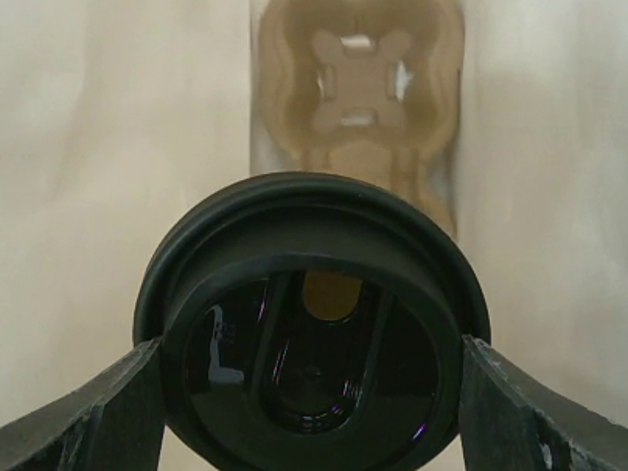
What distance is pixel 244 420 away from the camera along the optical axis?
14.2 centimetres

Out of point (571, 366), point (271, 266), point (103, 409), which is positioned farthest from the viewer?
point (571, 366)

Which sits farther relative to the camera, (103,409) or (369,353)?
(369,353)

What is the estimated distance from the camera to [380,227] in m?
0.139

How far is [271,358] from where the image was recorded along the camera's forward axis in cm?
14.0

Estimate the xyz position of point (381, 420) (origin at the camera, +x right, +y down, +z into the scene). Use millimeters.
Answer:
(16, 44, 143)

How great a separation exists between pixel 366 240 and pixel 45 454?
3.05 inches

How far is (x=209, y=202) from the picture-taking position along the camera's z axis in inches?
5.58

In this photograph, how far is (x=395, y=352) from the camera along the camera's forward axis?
0.139 metres

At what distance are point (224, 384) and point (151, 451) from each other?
2.3 centimetres

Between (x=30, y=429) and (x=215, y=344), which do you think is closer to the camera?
(x=30, y=429)

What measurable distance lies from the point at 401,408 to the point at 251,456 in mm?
38

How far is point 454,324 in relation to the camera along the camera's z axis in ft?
0.443

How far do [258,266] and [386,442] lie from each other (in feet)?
0.181

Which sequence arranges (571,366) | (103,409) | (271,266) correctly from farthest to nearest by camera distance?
(571,366) → (271,266) → (103,409)

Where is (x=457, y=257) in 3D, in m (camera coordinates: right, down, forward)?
(0.034, 0.005, 0.143)

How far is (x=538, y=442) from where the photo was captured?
9.2 cm

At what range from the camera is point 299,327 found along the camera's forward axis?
140 mm

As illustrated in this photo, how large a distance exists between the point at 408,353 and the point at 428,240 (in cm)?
2.7

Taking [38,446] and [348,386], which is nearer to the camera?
[38,446]

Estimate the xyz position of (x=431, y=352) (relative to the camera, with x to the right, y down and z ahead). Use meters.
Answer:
(0.027, 0.027, 0.139)

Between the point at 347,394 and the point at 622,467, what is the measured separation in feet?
0.259

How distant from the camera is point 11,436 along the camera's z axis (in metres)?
0.087
